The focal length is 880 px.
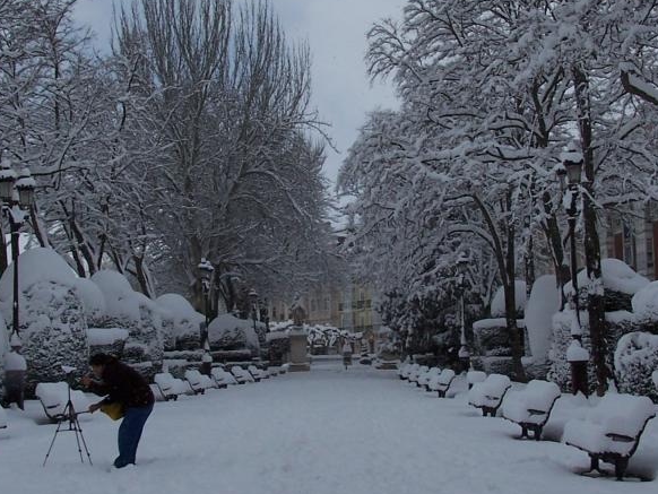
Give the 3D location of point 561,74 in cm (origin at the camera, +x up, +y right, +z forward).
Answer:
(384, 515, 1947)

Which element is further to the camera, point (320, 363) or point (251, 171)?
point (320, 363)

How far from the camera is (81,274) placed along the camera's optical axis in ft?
96.2

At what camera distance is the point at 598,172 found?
2485cm

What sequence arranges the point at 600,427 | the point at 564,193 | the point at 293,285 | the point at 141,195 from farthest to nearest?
1. the point at 293,285
2. the point at 141,195
3. the point at 564,193
4. the point at 600,427

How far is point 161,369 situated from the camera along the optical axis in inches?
1153

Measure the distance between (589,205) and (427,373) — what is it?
12267 mm

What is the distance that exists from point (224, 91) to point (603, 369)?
27654mm

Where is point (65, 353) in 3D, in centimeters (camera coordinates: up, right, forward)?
(-233, -579, 1953)

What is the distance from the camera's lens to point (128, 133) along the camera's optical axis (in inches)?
1131

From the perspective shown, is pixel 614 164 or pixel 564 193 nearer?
pixel 564 193

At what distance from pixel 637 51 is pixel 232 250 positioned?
27.9 metres

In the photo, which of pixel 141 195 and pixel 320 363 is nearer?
pixel 141 195

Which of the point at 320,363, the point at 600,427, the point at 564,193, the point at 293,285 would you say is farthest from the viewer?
the point at 320,363

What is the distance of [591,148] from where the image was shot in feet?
64.9

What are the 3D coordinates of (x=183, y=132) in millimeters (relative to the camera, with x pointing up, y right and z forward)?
(5015, -6372, 38890)

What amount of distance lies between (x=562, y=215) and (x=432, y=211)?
6.24m

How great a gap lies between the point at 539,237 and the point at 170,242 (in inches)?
652

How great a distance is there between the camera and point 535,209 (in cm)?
2322

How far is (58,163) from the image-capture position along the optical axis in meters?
24.1

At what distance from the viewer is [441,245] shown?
34828 mm

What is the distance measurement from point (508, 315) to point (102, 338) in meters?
11.4

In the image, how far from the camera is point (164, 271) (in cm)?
5090
